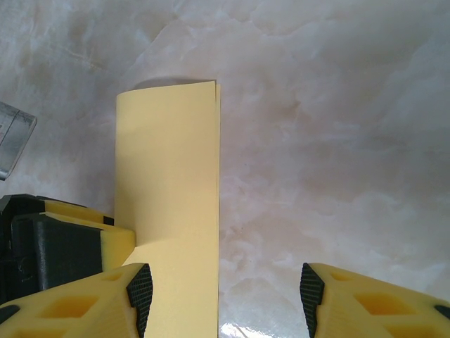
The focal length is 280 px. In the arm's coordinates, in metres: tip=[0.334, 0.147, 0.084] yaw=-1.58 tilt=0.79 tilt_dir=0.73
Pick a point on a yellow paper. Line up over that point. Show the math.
Yellow paper: at (167, 124)
Where the gripper would land: (301, 246)
Error right in the image ≈ -0.102 m
Error up in the image ≈ 0.084 m
Image right, in the arm's axes = (cos(yaw), sin(yaw)) = (cos(-1.58), sin(-1.58)) = (-0.009, -1.000)
Image up, in the arm's axes = (-sin(yaw), cos(yaw)) = (1.000, -0.009)
Move = error right × image right + error up × image up = -0.102 × (-0.009, -1.000) + 0.084 × (1.000, -0.009) = (0.085, 0.101) m
New position = tip + move = (0.334, 0.147) + (0.085, 0.101) = (0.419, 0.248) m
Distance to move = √(0.085² + 0.101²) = 0.132 m
Lined up to begin with (within 0.02 m)? 0.132 ≥ 0.02, so no
